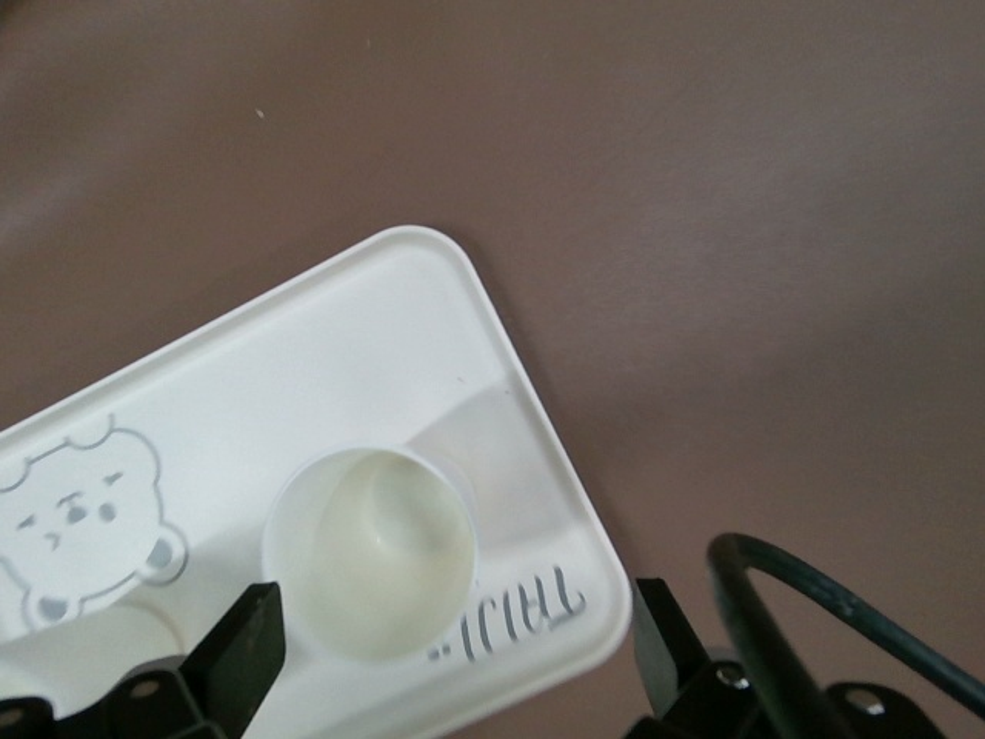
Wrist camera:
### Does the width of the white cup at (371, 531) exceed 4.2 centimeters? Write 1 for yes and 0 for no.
1

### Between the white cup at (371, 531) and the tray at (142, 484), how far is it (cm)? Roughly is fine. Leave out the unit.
12

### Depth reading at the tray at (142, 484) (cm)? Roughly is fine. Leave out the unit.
30

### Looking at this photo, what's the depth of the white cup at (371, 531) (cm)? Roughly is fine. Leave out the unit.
29

